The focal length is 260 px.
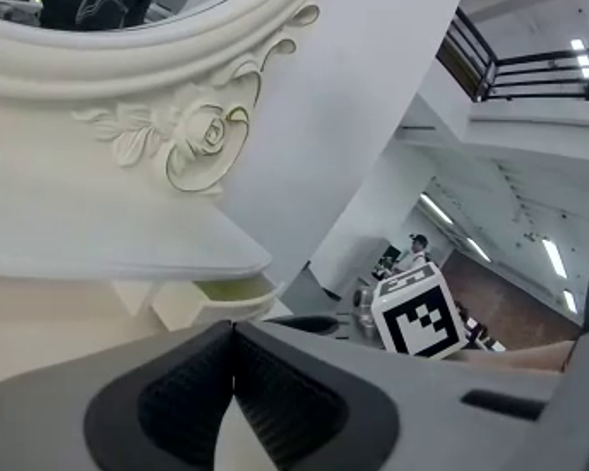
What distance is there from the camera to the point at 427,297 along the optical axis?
0.207 meters

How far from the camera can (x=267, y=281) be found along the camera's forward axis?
338 millimetres

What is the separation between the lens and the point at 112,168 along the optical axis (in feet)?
0.669

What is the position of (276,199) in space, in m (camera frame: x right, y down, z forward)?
(-0.040, -0.084, 0.603)

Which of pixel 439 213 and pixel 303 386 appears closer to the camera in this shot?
pixel 303 386

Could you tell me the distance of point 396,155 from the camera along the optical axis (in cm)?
367.7

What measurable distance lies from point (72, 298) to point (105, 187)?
0.367 ft

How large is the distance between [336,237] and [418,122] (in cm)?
184.1

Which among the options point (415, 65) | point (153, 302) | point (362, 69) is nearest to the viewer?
point (153, 302)

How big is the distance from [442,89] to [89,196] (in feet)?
10.183

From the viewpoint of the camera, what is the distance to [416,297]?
0.682ft

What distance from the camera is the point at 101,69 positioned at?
13.1 cm

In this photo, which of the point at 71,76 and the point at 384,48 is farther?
the point at 384,48

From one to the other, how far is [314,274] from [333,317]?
3591mm

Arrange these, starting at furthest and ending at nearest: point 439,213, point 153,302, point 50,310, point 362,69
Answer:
point 439,213 > point 362,69 > point 153,302 > point 50,310

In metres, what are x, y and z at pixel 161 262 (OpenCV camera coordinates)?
(-0.097, 0.023, 0.176)

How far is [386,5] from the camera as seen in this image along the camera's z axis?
510 millimetres

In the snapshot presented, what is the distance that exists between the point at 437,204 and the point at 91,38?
4.679 m

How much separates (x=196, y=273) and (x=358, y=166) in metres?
0.589

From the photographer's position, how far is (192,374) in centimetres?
7.4

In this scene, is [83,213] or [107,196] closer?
[83,213]

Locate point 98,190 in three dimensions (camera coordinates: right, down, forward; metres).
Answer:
(-0.182, -0.039, 0.195)

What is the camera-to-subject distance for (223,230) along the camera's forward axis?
0.328 metres
